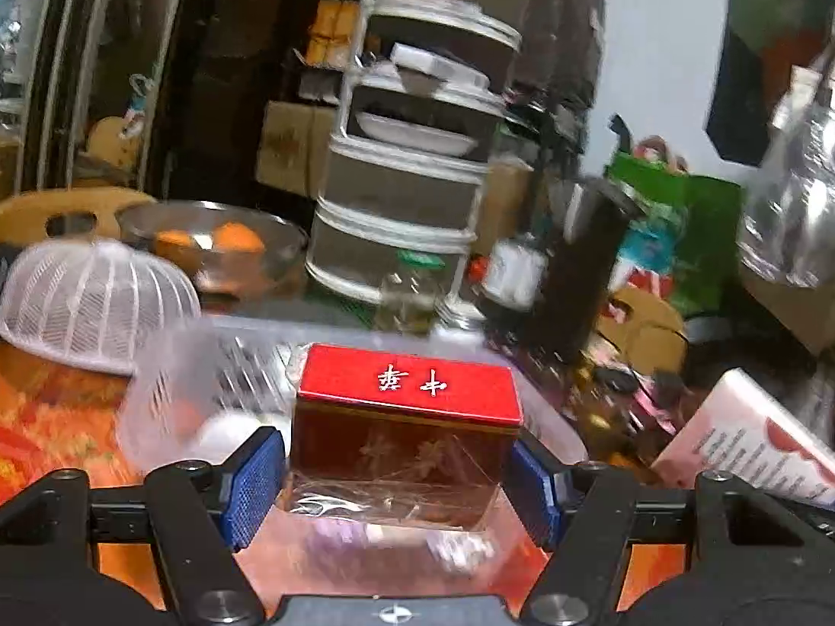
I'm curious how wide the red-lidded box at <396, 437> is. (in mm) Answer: About 52 millimeters.
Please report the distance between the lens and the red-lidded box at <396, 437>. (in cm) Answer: About 13.2 centimeters.
